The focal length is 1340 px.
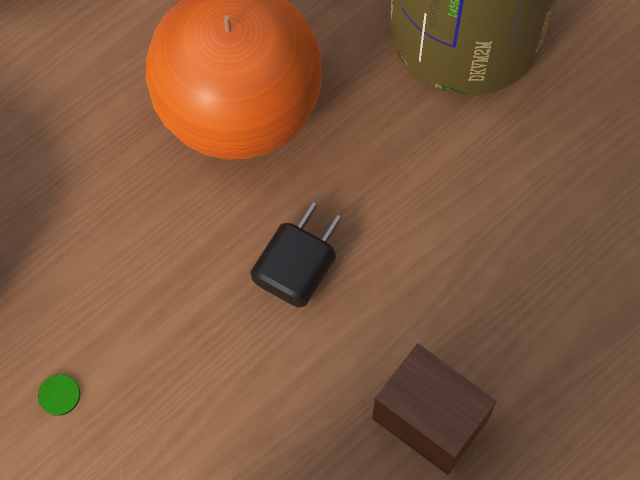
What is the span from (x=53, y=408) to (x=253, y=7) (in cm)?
19.5

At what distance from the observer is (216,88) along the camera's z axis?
1.870 feet

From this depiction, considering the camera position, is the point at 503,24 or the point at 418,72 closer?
the point at 503,24

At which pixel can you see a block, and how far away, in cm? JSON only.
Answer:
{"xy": [432, 408], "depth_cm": 55.0}

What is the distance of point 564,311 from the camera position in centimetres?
60.2

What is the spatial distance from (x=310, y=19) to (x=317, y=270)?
137 millimetres

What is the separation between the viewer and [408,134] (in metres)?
0.635

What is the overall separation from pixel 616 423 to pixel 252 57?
0.223 metres

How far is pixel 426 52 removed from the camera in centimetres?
61.3

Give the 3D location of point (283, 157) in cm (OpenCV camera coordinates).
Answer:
(-1.7, -3.9, 63.1)

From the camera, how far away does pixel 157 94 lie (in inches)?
23.14

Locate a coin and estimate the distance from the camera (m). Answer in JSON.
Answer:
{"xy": [59, 394], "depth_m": 0.588}

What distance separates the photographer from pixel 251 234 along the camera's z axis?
61.7 centimetres

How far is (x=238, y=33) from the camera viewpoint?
57.2cm

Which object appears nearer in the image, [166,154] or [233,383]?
[233,383]

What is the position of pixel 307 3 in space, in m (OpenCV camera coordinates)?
(-0.006, -0.116, 0.661)

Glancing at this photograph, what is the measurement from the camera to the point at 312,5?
661mm

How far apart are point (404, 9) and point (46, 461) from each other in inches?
9.98
